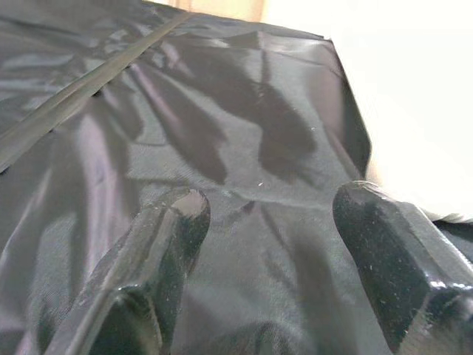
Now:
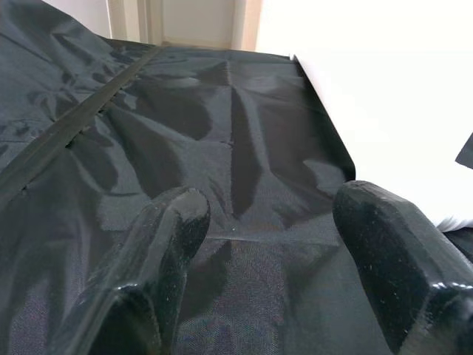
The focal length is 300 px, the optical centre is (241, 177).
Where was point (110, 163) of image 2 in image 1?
[136, 116]
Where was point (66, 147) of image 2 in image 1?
[92, 96]
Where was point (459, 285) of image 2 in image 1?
on the gripper
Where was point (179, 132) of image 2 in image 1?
[206, 92]
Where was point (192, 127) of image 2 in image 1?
[219, 89]
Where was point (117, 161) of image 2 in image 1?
[142, 115]
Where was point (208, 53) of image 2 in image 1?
[238, 20]
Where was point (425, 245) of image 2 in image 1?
on the gripper
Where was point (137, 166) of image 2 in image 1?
[162, 120]
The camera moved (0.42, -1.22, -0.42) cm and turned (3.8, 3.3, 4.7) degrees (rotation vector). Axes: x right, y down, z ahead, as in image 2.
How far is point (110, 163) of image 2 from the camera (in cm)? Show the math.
Same point in image 1: (136, 116)
Lens distortion: small
Without the rotation = (136, 116) rotated by (-3.8, -3.3, -4.7) degrees = (113, 145)
Parallax in y = 145 − 163 = -18 px
Pixels from centre = 145 − 177 = -32 px
Depth = (focal length × move down − pixels from centre × move ahead) ÷ parallax = (300 × (-1.22) − (-32) × (-0.42)) ÷ (-18) = (-366 − 13.44) ÷ (-18) = -379.44 ÷ (-18) = 21.1 cm
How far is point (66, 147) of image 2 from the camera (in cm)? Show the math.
Same point in image 1: (92, 96)
Lens distortion: small
Without the rotation = (92, 96) rotated by (-3.8, -3.3, -4.7) degrees = (67, 128)
Parallax in y = 128 − 147 = -19 px
Pixels from centre = 128 − 177 = -49 px
Depth = (focal length × move down − pixels from centre × move ahead) ÷ parallax = (300 × (-1.22) − (-49) × (-0.42)) ÷ (-19) = (-366 − 20.58) ÷ (-19) = -386.58 ÷ (-19) = 20.3 cm
